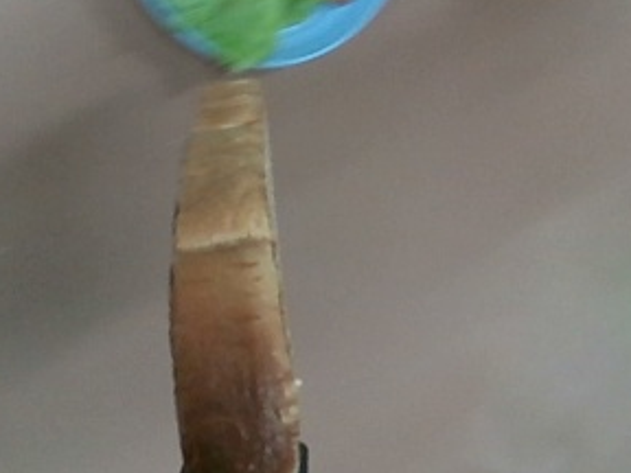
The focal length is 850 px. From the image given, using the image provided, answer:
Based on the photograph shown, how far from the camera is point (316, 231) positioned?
2.015ft

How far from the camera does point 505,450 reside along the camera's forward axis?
2.572 feet

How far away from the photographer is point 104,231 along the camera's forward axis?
0.536m

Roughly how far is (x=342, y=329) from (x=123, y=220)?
0.199 meters

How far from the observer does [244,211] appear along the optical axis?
150 mm

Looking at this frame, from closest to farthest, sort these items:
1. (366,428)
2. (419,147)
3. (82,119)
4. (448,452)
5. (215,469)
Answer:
(215,469)
(82,119)
(419,147)
(366,428)
(448,452)

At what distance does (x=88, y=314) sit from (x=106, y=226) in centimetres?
5.9

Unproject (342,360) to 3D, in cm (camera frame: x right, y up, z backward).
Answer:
(2.0, -9.4, -66.1)

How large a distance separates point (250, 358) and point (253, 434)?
12mm

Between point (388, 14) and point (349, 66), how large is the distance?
0.155 feet

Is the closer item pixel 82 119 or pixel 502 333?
pixel 82 119

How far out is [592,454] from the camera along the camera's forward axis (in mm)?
850

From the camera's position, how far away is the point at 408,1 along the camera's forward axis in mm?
592

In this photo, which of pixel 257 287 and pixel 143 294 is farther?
pixel 143 294

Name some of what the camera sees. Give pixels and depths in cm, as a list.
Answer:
- held slice (231, 312): 13.7 cm

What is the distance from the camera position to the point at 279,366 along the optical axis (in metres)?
0.137

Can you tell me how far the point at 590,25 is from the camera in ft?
2.233

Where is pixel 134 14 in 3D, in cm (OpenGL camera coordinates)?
(-11.0, 13.5, -50.3)
